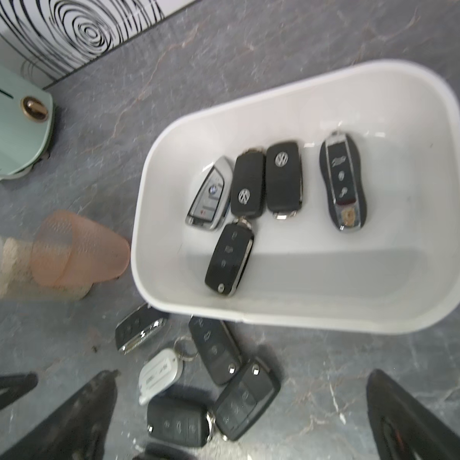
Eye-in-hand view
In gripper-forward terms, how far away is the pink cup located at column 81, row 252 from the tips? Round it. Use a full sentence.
Measured along the approach axis, the fingertips are short of the pink cup located at column 81, row 252 by 16 cm.

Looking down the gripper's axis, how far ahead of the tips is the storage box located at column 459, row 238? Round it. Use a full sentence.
The along-axis distance from the fingertips to the storage box located at column 459, row 238 works out to 6 cm.

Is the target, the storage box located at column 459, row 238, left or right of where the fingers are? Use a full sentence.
With the gripper as reference, the storage box located at column 459, row 238 sits to the right.

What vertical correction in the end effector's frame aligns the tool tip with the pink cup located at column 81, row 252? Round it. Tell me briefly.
Go 5 cm down.

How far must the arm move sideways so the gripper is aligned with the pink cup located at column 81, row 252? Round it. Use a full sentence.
Laterally, the pink cup located at column 81, row 252 lies away from the gripper tips by 16 cm to the left.

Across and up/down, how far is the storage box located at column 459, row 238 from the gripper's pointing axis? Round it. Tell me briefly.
Shift 12 cm to the right and 2 cm up.

